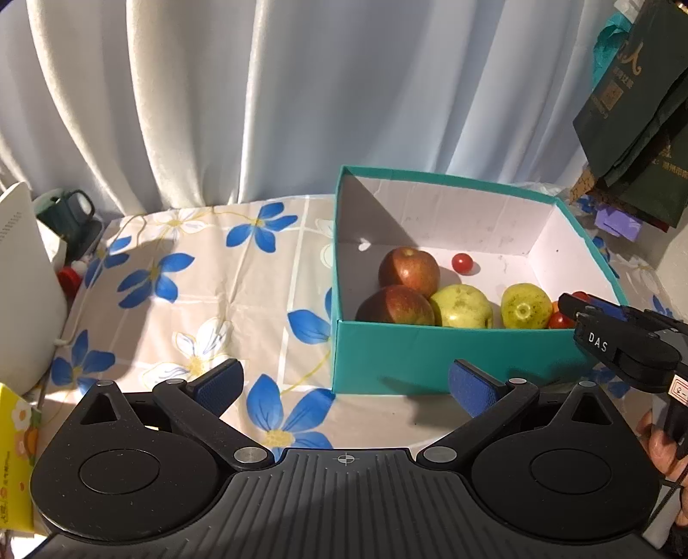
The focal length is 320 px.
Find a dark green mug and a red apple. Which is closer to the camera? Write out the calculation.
Dark green mug: at (70, 225), depth ≈ 35.2 cm
Red apple: at (414, 268), depth ≈ 30.2 cm
Compare the depths: 30.2 < 35.2
Closer: red apple
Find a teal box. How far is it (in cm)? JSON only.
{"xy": [519, 235], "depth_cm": 39.0}
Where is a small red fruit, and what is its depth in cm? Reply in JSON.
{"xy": [462, 262], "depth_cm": 36.7}
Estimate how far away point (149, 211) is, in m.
0.437
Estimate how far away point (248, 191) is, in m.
0.439
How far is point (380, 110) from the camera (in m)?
0.411
